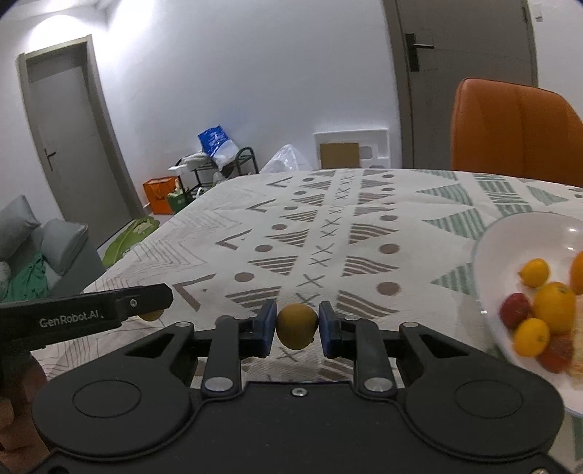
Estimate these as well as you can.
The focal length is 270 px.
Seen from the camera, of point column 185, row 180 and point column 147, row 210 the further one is point column 147, row 210.
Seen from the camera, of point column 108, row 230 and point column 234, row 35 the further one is point column 108, row 230.
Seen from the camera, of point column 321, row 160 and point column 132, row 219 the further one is point column 132, row 219.
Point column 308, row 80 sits 1.44 m from the camera.
